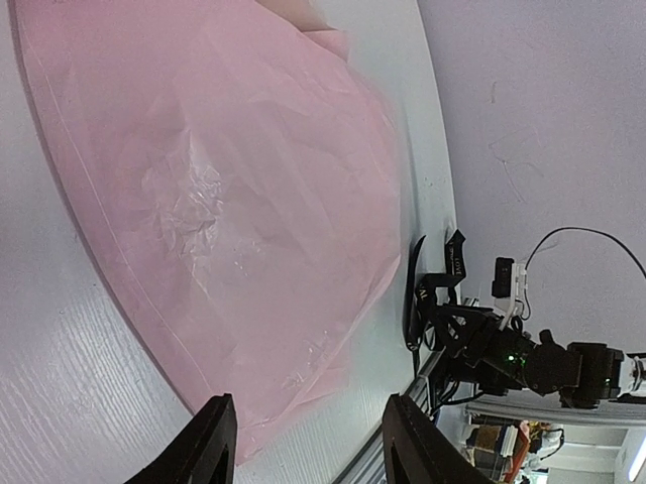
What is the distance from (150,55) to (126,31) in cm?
2.4

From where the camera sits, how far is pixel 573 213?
54.3cm

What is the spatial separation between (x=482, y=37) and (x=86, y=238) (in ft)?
2.42

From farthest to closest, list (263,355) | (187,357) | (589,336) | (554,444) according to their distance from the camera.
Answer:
(554,444) → (589,336) → (263,355) → (187,357)

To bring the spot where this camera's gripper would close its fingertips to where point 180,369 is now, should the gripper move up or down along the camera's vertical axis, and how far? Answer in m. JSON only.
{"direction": "down", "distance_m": 0.034}

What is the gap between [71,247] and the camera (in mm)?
149

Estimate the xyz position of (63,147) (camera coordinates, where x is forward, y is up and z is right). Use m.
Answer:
(0.144, 0.046, -0.133)

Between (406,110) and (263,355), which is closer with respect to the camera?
(263,355)

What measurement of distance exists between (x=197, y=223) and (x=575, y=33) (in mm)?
724

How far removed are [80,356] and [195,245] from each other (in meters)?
0.10

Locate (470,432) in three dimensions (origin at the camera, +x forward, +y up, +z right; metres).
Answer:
(0.767, -0.536, 0.427)

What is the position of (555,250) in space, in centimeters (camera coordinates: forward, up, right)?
(58.1, -3.0, 49.1)

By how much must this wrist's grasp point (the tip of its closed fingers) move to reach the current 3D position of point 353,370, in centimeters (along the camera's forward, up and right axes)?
(26.5, -9.7, 4.3)

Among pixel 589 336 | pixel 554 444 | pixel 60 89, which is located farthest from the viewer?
pixel 554 444

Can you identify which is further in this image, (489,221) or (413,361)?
(489,221)

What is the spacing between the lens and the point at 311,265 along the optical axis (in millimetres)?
280

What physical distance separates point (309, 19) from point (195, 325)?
0.31 metres

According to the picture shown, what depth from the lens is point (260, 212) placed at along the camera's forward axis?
247 mm

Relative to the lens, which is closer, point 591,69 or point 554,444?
point 591,69

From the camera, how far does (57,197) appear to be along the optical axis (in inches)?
5.63

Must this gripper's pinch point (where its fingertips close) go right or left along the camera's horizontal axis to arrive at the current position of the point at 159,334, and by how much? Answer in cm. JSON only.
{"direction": "left", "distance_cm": 9.4}

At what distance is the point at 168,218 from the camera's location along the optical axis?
195 millimetres

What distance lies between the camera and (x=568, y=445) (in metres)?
3.30

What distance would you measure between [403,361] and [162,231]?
395mm

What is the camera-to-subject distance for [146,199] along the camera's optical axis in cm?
18.5

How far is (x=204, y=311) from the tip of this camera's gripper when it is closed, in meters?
0.14

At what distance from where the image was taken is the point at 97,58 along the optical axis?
15.4 centimetres
